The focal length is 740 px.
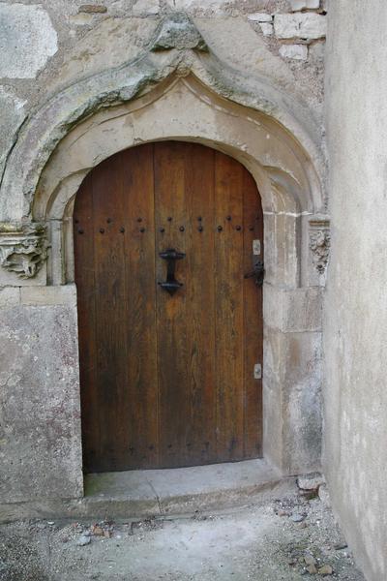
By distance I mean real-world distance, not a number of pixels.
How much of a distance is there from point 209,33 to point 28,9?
2.99ft

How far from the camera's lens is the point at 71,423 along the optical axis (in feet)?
12.8

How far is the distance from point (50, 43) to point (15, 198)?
2.57 ft

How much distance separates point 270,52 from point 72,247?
1.47m

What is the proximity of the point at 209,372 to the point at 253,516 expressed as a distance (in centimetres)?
85

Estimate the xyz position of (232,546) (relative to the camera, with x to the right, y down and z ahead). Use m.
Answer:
(0.20, 1.32, 3.82)

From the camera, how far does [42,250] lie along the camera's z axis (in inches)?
147

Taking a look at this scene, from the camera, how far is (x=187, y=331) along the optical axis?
14.0ft

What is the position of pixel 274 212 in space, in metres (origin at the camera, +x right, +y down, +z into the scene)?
(0.45, -0.44, 4.13)

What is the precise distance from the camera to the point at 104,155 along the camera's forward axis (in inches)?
148

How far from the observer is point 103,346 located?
4.18m

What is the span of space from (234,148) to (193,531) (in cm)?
206

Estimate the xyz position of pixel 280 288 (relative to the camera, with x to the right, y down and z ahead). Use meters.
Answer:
(0.48, -0.01, 4.10)

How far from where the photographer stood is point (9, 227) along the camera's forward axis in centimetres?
361

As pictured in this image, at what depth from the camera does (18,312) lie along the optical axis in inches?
148

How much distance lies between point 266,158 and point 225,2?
0.82 metres

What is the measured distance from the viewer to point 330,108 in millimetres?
3846

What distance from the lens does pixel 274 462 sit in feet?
14.1
